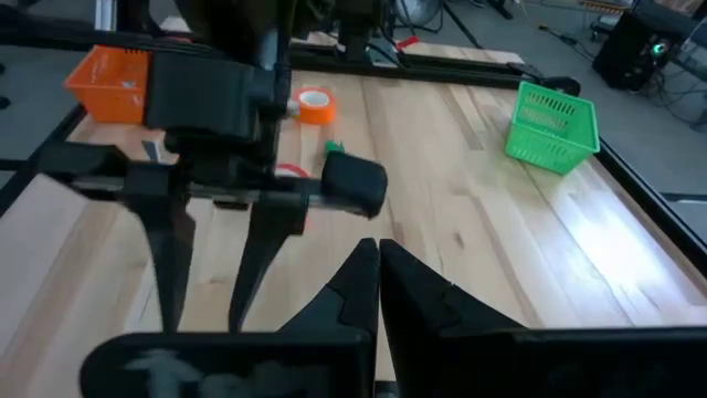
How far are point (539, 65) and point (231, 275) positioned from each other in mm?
3417

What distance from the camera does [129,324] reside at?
0.277m

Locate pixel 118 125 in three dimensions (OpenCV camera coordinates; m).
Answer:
(-0.290, -0.088, 0.445)

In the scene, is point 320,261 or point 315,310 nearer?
point 315,310

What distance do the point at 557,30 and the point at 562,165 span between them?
13.208 ft

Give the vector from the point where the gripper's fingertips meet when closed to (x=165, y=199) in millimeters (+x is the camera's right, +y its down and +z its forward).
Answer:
(-102, -17, 67)

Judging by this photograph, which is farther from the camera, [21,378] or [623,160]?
[623,160]

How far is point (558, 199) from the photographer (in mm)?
458

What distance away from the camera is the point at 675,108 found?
2779mm

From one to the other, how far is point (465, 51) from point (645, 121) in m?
2.658

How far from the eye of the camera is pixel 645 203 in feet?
1.525

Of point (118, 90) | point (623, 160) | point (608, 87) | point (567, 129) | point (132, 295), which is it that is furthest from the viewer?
point (608, 87)

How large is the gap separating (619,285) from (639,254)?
6.7 centimetres

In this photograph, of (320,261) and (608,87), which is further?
(608,87)

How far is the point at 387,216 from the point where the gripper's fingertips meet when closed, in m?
0.290

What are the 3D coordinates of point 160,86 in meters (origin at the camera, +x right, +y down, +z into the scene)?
(-0.076, -0.043, 0.142)

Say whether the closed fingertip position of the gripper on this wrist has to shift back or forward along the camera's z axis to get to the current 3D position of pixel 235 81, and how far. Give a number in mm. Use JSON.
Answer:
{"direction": "forward", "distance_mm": 36}

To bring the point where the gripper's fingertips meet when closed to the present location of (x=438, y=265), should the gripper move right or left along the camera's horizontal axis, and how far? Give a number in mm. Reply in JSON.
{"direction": "right", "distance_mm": 76}

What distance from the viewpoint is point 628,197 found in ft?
1.576

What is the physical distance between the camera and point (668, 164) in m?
2.219

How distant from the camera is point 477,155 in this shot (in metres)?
0.503

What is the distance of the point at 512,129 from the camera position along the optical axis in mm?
486

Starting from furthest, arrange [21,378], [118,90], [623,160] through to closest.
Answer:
[623,160] > [118,90] > [21,378]

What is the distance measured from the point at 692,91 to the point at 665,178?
1.428m

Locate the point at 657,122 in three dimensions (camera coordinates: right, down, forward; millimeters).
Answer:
(2245, -540, 2603)

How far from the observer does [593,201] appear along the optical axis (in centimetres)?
46.5

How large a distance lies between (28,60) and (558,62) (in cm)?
386.8
